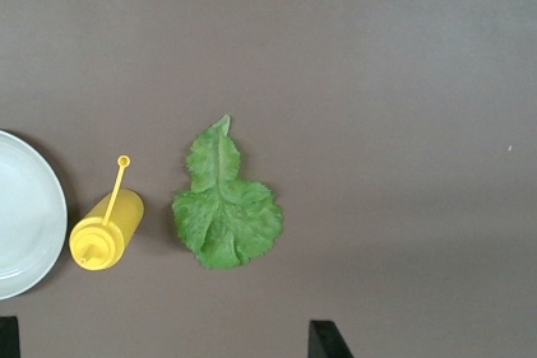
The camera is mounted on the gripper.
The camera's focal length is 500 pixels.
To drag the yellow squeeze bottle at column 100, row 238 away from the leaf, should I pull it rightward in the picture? no
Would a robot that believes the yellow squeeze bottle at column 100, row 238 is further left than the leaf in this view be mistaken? no
